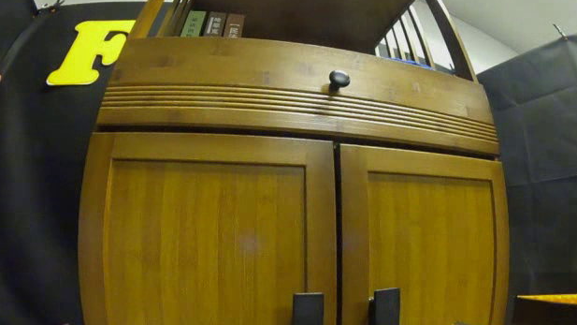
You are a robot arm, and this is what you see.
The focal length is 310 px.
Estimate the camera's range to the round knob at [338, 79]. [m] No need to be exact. Maybe 0.35 m.
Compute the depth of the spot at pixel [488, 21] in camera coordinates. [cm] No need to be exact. Its depth is about 182 cm.
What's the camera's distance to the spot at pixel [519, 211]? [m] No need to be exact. 0.88 m, roughly.
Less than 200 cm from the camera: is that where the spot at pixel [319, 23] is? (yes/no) Yes.
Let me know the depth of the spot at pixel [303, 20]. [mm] About 790 mm from the camera.
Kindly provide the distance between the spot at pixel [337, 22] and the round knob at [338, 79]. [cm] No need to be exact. The distance is about 58 cm.
